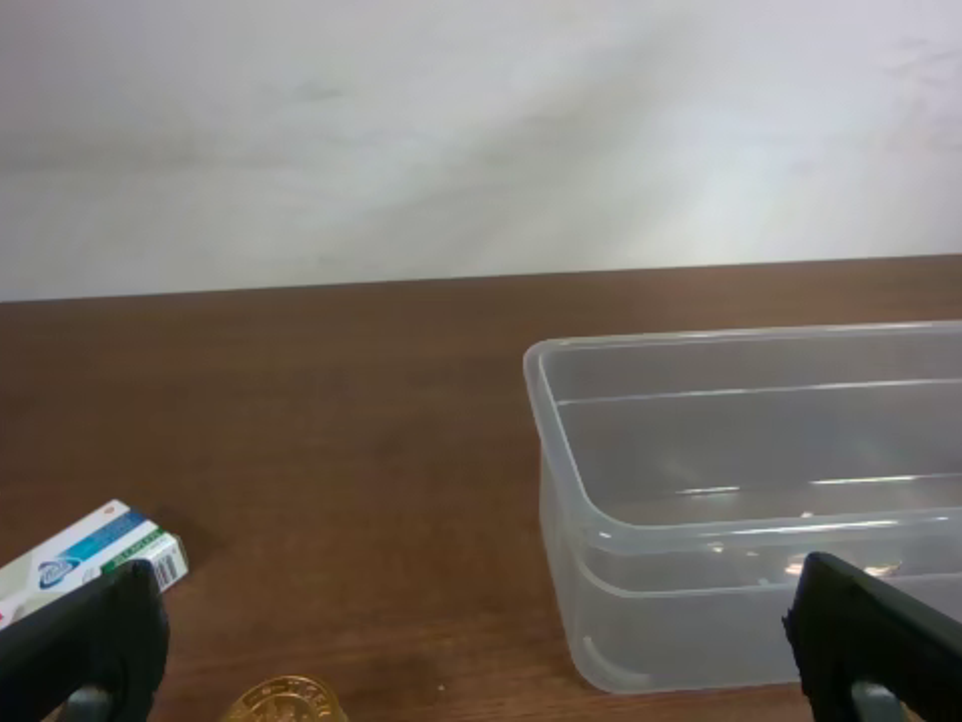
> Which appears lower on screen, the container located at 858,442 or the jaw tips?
the jaw tips
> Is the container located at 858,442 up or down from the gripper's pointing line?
down
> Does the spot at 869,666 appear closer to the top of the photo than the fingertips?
no
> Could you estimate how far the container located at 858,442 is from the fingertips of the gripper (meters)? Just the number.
0.330
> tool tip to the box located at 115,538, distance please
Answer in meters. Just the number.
0.273
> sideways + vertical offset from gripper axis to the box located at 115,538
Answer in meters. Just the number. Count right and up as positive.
[-0.172, -0.134]
